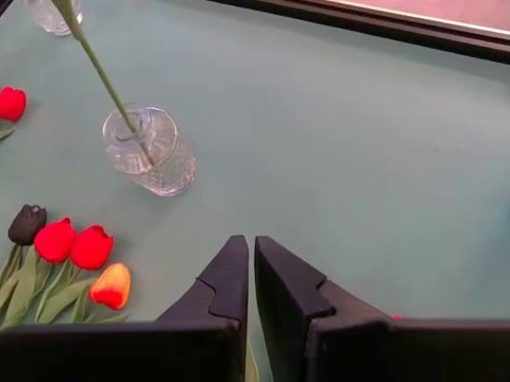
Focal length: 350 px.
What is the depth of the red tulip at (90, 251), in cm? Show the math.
Real span: about 4.5 cm
Edge pixels: (82, 267), (103, 227)
Apparent span = sqrt((103 - 82)^2 + (267 - 227)^2) = 45 px
Distance = focal length * real span / apparent span = 350 * 4.5 / 45 = 35.0 cm
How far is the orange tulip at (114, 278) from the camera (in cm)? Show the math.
Real span: about 3.9 cm
Edge pixels: (104, 303), (121, 263)
Apparent span = sqrt((121 - 104)^2 + (303 - 263)^2) = 43 px
Distance = focal length * real span / apparent span = 350 * 3.9 / 43 = 31.7 cm
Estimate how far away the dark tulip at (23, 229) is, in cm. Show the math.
Real span: about 4.4 cm
Edge pixels: (15, 242), (39, 207)
Apparent span = sqrt((39 - 15)^2 + (242 - 207)^2) = 42 px
Distance = focal length * real span / apparent span = 350 * 4.4 / 42 = 36.7 cm
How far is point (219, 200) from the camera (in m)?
0.353
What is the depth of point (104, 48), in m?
0.489
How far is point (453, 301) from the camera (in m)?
0.266
